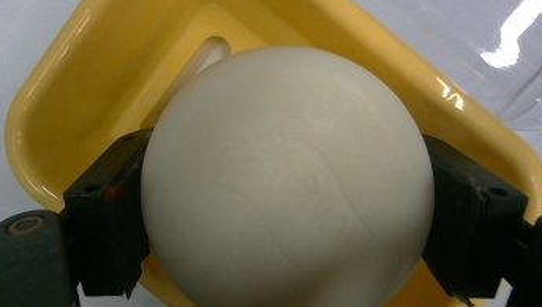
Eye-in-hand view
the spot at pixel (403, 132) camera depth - 74 millimeters
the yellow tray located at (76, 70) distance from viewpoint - 89 millimeters
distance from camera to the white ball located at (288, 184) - 66 millimeters
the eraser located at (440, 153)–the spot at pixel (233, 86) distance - No eraser in view
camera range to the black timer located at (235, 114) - Not visible
